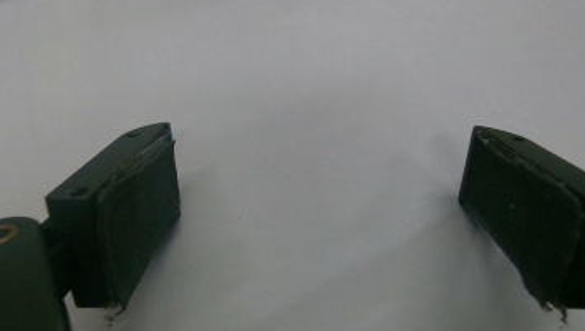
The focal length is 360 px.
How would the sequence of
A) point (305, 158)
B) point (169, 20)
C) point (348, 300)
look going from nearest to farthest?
point (348, 300), point (305, 158), point (169, 20)

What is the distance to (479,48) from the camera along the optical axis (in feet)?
0.468

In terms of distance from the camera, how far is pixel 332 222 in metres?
0.103

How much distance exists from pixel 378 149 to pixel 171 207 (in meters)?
0.065

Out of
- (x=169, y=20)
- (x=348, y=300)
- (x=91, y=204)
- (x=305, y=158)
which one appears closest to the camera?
(x=91, y=204)

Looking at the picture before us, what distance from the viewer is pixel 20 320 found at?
1.87 inches

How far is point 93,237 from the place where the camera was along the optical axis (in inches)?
2.49

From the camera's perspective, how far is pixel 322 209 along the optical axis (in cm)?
10.5

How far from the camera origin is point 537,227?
2.62 inches

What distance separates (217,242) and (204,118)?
44 mm

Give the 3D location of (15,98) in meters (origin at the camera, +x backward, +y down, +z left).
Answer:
(-0.125, -0.024, 0.097)

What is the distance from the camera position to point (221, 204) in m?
0.106

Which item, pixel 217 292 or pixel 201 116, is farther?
pixel 201 116

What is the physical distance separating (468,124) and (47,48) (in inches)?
6.30

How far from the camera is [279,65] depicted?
0.136m

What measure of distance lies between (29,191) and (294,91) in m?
0.089

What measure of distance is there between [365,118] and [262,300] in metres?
0.068

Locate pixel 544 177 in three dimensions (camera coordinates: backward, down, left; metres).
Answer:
(-0.065, 0.002, -0.046)

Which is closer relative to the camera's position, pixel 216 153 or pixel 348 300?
pixel 348 300

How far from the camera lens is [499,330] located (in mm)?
89

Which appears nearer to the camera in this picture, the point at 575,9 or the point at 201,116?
the point at 201,116

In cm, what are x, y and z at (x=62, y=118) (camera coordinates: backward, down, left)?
(-12.1, -1.6, 7.8)

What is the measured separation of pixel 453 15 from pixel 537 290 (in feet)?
0.414
